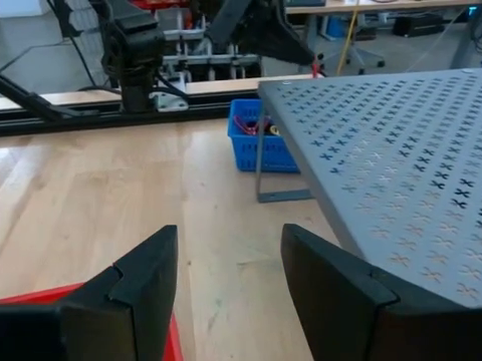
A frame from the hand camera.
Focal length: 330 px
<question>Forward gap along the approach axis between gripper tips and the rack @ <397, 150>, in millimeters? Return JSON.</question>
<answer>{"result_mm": 96}</answer>
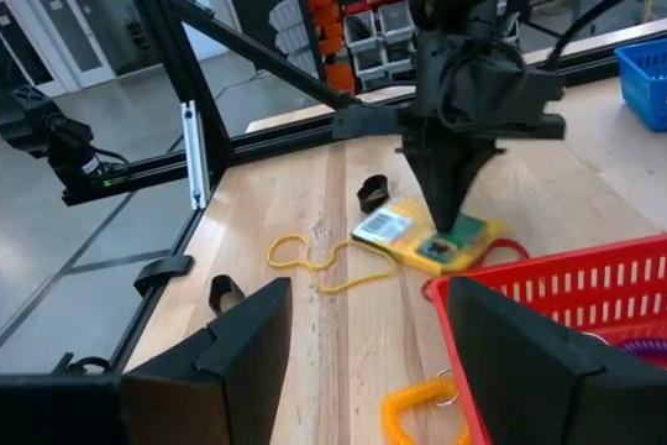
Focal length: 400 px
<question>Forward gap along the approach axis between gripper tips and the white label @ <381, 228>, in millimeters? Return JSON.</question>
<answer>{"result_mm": 257}</answer>
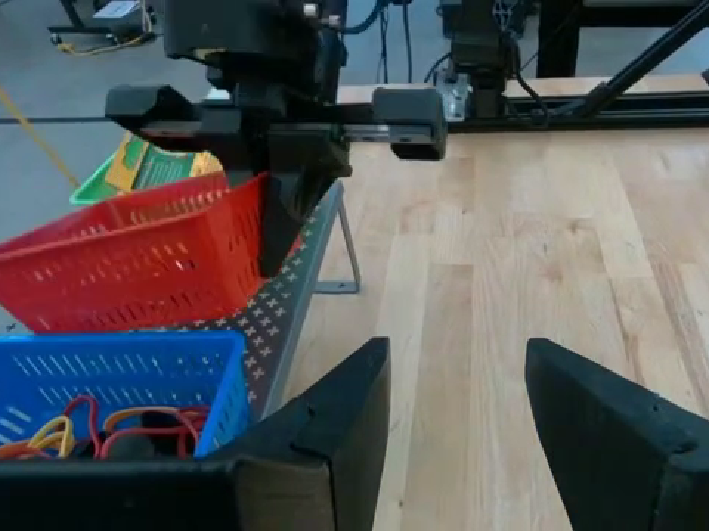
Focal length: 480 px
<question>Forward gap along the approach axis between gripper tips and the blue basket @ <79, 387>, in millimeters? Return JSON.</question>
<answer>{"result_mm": 123}</answer>
